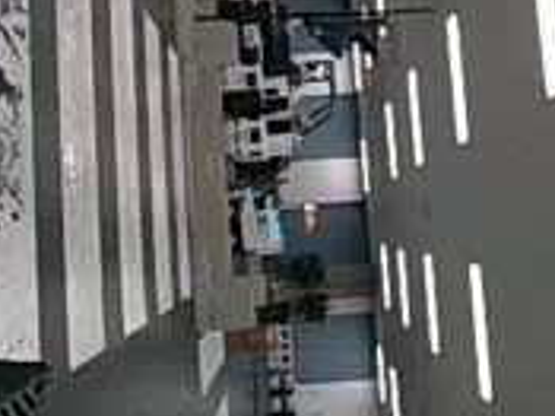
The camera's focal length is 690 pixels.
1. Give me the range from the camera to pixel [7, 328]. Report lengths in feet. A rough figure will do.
8 ft.
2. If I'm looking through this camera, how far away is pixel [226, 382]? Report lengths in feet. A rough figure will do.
29 ft.
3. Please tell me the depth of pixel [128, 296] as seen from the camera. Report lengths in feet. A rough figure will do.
14 ft.
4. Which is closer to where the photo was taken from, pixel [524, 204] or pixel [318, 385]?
Pixel [524, 204].
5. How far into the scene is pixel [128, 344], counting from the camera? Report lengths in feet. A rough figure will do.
14 ft.
